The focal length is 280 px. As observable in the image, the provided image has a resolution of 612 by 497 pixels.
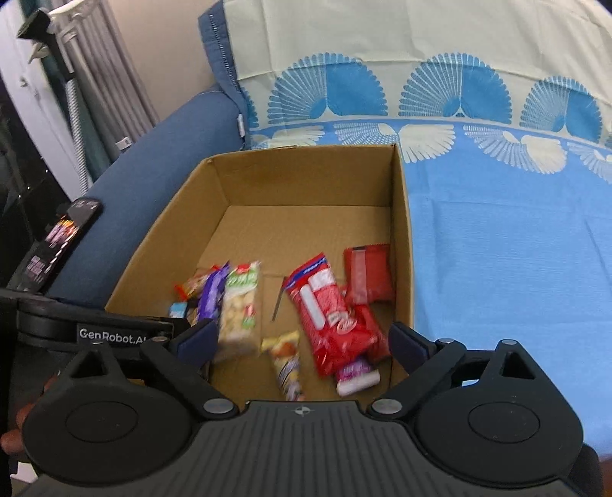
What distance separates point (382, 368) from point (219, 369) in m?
0.170

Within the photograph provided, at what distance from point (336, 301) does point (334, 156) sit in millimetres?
192

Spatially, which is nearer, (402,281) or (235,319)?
(402,281)

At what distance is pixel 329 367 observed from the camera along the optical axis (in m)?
0.254

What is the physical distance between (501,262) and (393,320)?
0.632 ft

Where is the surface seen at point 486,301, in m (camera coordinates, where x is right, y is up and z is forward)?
(0.226, -0.056, 0.300)

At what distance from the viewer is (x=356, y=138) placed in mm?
585

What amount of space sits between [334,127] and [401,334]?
1.955 ft

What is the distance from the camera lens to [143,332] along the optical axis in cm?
14.0

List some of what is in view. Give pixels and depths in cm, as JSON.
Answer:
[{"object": "dark red pouch", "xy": [367, 275], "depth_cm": 30.9}, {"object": "red packs", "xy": [329, 317], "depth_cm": 27.5}]

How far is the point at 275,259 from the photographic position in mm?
380

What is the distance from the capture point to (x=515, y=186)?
1.321 ft

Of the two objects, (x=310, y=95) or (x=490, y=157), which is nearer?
(x=490, y=157)

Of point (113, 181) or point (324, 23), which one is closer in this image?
point (113, 181)

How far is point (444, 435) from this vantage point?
0.044 meters

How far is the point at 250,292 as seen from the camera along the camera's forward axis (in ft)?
1.040

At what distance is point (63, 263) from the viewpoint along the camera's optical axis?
0.871 ft

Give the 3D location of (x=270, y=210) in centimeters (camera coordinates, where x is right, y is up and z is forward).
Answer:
(-5.2, 7.1, 44.5)
